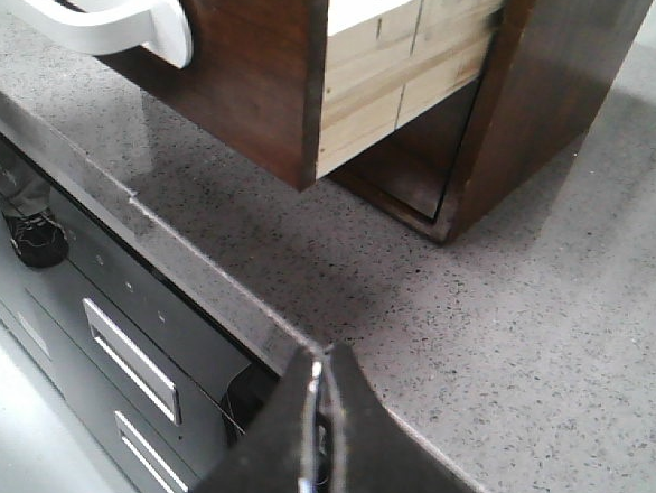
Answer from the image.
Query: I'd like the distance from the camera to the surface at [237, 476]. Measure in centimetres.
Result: ~6.9 centimetres.
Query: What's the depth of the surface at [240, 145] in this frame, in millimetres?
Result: ~224 millimetres.
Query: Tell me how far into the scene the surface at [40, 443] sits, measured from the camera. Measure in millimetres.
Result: ~1121 millimetres.
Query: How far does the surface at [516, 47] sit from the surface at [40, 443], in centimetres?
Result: ~119.4 centimetres.
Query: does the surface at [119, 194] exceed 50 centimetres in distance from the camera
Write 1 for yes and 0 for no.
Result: 0
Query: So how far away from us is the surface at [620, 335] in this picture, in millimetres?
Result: ~322 millimetres.
